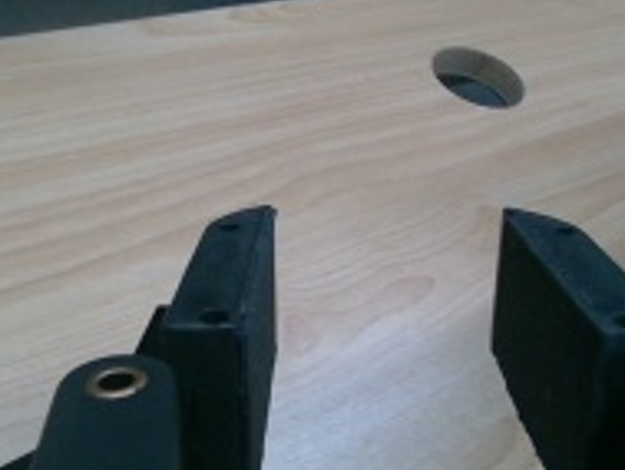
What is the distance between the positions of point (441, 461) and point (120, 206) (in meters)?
0.137

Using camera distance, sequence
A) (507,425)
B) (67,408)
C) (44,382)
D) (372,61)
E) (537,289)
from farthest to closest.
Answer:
(372,61) > (507,425) > (44,382) > (537,289) > (67,408)

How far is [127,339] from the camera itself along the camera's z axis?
0.219 meters

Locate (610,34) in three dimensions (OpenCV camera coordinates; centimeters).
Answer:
(17.9, -12.1, 42.8)

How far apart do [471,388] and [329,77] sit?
164mm

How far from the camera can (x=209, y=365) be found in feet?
0.243

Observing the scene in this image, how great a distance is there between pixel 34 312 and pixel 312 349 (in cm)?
8.6

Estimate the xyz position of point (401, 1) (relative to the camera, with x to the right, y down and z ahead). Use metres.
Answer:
(0.050, -0.130, 0.398)

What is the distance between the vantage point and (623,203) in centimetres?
32.1

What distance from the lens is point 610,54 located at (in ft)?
1.350

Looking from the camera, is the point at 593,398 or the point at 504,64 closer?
the point at 593,398

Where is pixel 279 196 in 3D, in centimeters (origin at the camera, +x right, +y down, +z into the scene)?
(-1.2, -1.4, 27.4)

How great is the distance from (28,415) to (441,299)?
0.463 ft

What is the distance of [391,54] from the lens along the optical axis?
0.359 meters

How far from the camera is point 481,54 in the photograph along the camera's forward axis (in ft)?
1.244

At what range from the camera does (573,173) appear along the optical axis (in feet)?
1.074

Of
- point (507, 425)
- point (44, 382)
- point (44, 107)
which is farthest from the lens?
point (44, 107)

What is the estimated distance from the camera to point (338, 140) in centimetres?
30.5

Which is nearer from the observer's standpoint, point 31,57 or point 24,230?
point 24,230

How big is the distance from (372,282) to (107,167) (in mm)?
106

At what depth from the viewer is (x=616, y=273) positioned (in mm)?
85

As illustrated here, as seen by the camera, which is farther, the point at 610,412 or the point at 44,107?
the point at 44,107

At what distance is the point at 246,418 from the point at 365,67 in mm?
290
